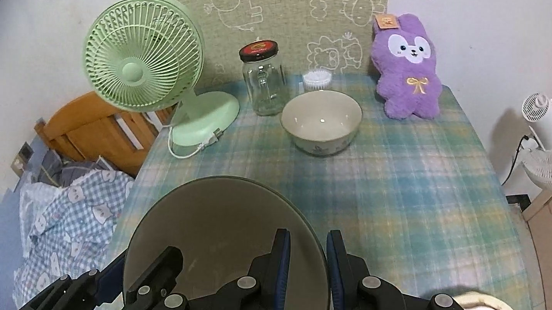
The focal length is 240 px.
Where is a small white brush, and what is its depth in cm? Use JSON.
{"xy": [317, 80], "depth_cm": 40.1}
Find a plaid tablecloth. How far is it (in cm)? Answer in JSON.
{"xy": [405, 190], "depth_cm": 33.2}
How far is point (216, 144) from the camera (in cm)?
43.0
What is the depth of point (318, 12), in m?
0.401
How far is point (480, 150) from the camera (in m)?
0.362
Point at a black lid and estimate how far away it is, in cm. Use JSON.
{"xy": [259, 50], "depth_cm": 36.2}
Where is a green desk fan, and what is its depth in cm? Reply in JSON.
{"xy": [143, 54], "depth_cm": 23.6}
